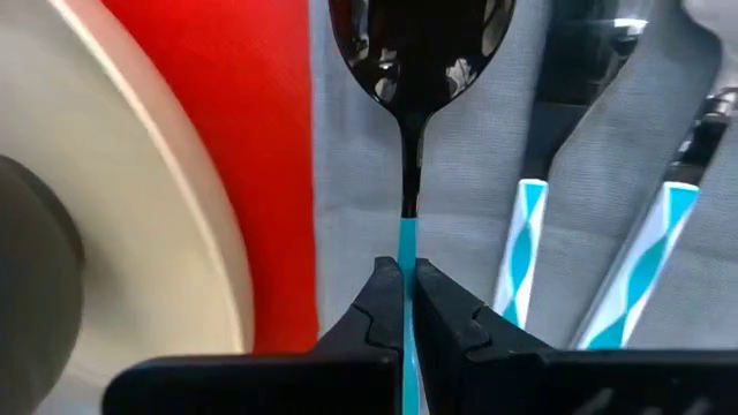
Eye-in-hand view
* **foreground pick, the spoon at (421,46) vs the grey napkin at (461,173):** the spoon
* **camera proximity point (379,197) vs point (627,362):** point (627,362)
* **point (147,189) observed depth:** 13.9 centimetres
